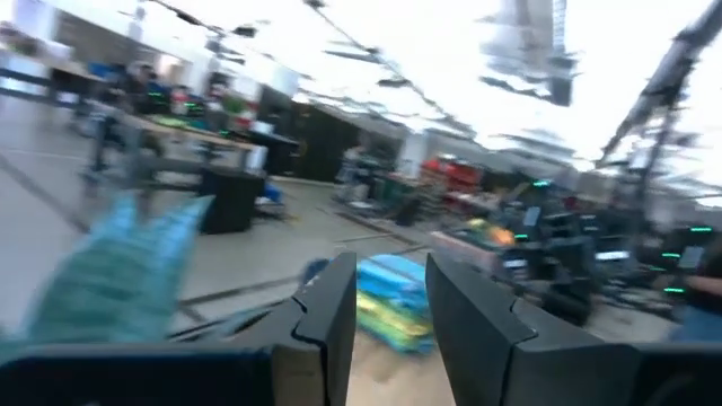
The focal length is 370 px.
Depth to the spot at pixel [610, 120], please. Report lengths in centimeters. 443.4 centimeters
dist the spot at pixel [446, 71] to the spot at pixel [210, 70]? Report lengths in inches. 120.4 inches
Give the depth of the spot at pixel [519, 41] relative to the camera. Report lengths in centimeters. 386.7 centimeters
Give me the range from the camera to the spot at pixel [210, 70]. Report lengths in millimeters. 4678 millimeters
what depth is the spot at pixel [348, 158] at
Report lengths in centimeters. 537.2 centimeters
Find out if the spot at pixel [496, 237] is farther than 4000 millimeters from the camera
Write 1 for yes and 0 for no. 0
